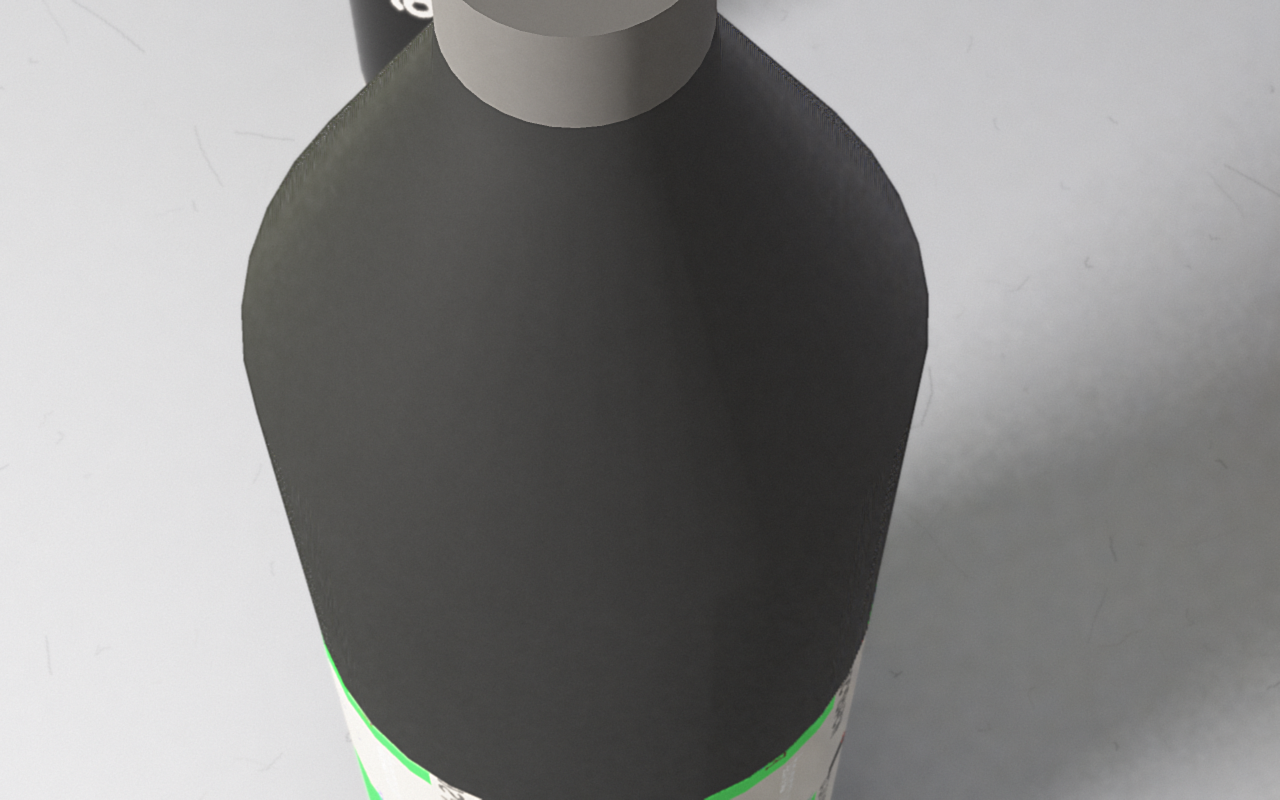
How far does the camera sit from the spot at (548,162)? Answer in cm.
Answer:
~26.4 centimetres
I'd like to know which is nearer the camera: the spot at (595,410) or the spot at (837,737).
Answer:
The spot at (595,410)
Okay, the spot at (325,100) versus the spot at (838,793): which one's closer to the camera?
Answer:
The spot at (838,793)
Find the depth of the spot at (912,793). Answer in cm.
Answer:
~53.3 centimetres
